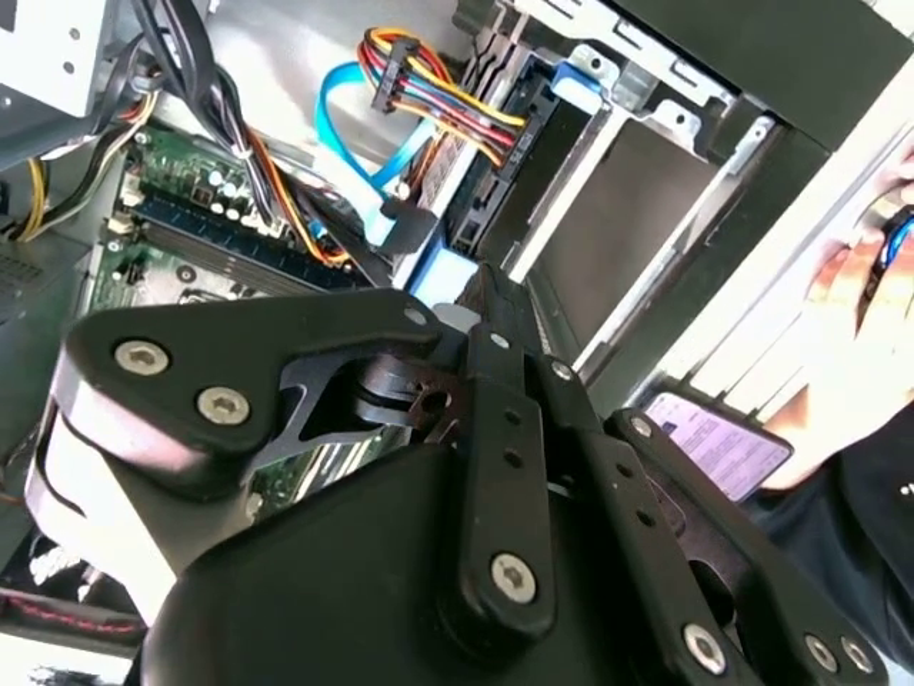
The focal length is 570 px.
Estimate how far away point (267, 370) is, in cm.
8.1
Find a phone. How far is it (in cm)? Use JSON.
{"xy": [737, 456], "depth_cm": 49.1}
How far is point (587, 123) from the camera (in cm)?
19.5
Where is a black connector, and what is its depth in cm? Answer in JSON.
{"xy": [404, 49], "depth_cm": 18.1}
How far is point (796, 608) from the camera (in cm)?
8.6
